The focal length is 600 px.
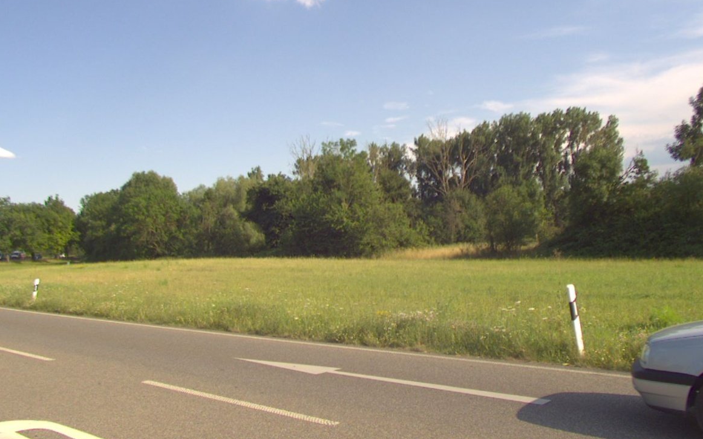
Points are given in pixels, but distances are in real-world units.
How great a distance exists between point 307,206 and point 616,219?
3651cm

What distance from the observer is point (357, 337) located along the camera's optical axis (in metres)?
10.6

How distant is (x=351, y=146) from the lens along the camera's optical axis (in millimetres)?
67157

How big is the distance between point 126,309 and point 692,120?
41918 millimetres

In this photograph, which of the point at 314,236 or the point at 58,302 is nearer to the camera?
the point at 58,302

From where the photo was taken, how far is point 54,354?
1013 cm

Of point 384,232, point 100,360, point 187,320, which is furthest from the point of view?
point 384,232

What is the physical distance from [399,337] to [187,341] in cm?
415

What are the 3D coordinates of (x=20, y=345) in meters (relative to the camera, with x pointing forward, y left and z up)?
(11.51, 6.46, -2.39)

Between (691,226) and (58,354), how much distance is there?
38.5 m

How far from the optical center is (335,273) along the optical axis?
99.5ft

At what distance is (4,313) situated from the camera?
20292 mm

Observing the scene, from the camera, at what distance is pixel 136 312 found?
51.8ft

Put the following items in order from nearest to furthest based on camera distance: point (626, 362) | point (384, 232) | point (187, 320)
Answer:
point (626, 362)
point (187, 320)
point (384, 232)

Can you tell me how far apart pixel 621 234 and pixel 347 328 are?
36143 mm

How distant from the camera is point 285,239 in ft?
248

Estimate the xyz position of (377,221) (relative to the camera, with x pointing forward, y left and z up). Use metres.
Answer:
(69.04, -2.92, -0.26)

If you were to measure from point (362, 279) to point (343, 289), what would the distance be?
4.61m

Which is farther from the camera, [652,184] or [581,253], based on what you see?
[581,253]

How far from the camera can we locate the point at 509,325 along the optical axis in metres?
10.8

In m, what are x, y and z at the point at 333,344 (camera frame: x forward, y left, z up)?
(10.77, 0.33, -2.20)

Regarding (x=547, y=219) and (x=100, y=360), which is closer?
(x=100, y=360)

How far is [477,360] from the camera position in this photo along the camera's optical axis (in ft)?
28.6
